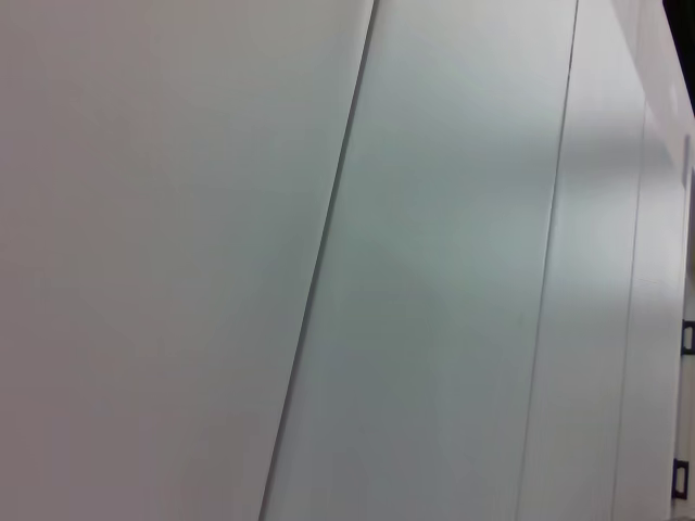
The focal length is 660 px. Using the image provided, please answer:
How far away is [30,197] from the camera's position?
0.863ft

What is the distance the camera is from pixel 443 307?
53.0 centimetres

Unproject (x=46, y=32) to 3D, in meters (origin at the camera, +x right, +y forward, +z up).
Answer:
(-0.118, 0.267, 0.093)

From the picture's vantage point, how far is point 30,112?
263 millimetres

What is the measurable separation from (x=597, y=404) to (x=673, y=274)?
49.9 centimetres

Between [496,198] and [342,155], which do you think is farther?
[496,198]

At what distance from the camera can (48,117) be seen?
0.27 m

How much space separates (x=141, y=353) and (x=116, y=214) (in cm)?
6.4

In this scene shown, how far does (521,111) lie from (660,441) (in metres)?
0.84

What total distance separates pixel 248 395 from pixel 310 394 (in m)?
0.05

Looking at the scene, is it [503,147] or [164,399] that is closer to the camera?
[164,399]

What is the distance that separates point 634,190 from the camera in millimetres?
1015

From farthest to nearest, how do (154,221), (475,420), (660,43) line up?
(660,43) > (475,420) > (154,221)

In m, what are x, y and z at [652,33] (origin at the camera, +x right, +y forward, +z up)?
(0.503, 1.078, 0.372)

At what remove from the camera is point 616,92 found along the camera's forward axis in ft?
3.00

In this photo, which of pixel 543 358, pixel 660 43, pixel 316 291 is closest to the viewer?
pixel 316 291

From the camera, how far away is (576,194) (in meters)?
0.79

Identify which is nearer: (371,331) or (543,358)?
(371,331)

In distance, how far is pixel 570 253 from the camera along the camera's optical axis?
2.568 feet

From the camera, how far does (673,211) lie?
1249mm

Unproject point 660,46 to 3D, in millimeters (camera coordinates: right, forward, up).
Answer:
(543, 1132, 369)

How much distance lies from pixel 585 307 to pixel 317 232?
0.55 metres

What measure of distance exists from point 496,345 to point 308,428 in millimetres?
274
